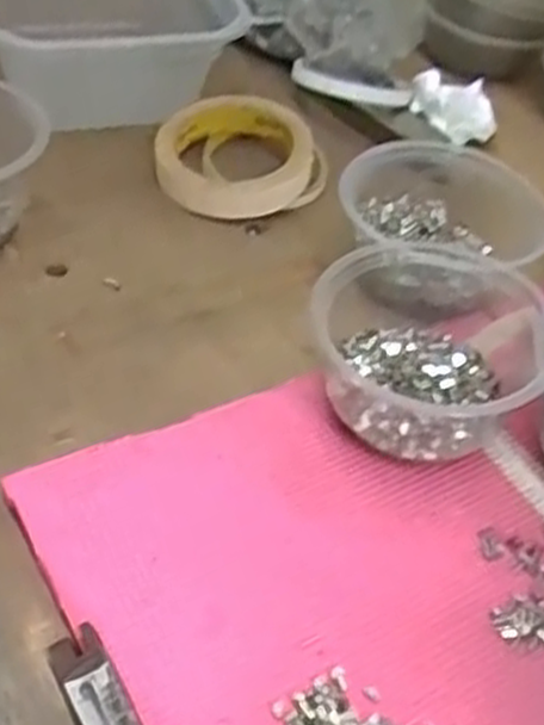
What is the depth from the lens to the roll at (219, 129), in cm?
62.0
